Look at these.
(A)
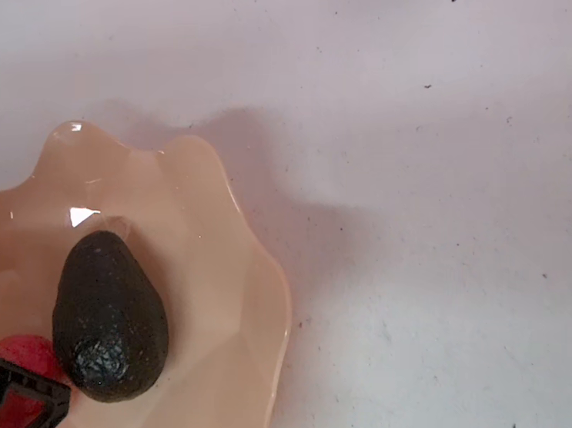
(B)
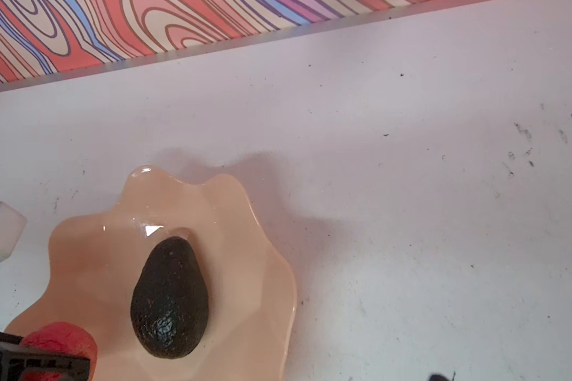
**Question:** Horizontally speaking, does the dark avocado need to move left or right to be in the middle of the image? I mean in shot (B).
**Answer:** right

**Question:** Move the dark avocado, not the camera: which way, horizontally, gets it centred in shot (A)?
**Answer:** right

